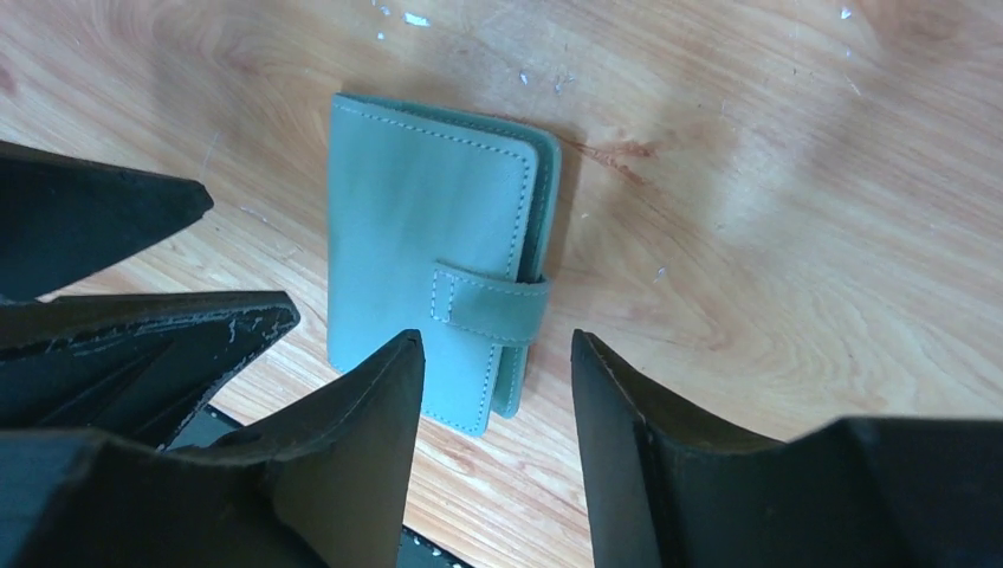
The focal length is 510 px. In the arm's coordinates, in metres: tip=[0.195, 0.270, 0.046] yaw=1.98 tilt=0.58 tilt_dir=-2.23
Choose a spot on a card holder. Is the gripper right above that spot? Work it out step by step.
Card holder: at (444, 174)
Where the gripper would land: (504, 325)
Gap right in the picture ≈ -0.019 m
Gap up in the picture ≈ 0.046 m
Picture right, in the arm's axes = (cos(yaw), sin(yaw)) = (cos(1.98), sin(1.98)) = (-0.398, 0.917)
Picture up, in the arm's axes = (-sin(yaw), cos(yaw)) = (-0.917, -0.398)
Move = gap right × picture right + gap up × picture up = -0.019 × (-0.398, 0.917) + 0.046 × (-0.917, -0.398) = (-0.035, -0.036) m
New position = tip + move = (0.195, 0.270) + (-0.035, -0.036) = (0.160, 0.234) m
Length of the move = √((-0.035)² + (-0.036)²) = 0.050 m
Lined up (within 0.02 m)? 0.050 ≥ 0.02, so no
